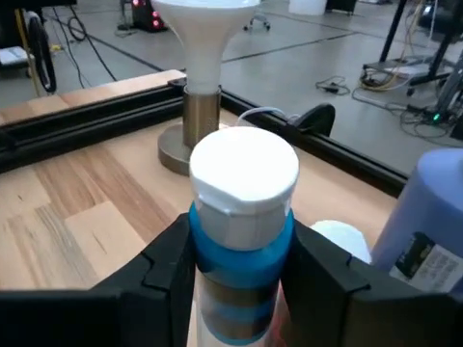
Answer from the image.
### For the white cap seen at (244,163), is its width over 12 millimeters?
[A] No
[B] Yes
[B]

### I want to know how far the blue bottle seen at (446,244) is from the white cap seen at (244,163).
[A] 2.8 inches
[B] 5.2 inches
[A]

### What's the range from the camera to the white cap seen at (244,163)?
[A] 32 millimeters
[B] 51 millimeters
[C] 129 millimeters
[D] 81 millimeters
[D]

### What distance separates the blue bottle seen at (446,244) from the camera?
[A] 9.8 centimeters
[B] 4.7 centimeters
[A]

